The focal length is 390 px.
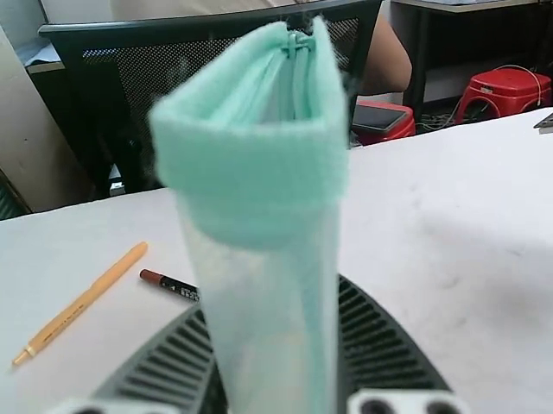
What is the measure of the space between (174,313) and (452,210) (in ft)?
0.830

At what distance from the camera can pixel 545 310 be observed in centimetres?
25.7

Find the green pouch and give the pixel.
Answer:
(259, 172)

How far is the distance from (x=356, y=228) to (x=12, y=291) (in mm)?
311

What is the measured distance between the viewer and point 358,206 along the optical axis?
1.229 ft

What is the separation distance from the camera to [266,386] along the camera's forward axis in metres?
0.124

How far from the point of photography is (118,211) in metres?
0.429

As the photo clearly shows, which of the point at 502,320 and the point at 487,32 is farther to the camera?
the point at 487,32

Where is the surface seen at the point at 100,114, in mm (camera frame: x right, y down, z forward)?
(-272, -147, 604)

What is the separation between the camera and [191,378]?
0.114 meters

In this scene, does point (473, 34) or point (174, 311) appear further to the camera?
point (473, 34)

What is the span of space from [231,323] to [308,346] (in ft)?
0.082

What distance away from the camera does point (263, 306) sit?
114 millimetres

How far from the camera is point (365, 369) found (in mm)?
115

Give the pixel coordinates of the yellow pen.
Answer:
[82,302]

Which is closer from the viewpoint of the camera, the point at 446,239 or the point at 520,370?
the point at 520,370

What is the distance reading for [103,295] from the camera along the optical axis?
1.074ft

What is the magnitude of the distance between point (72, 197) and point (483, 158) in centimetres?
115.1

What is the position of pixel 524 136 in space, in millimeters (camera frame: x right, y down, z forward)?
(275, -81, 436)
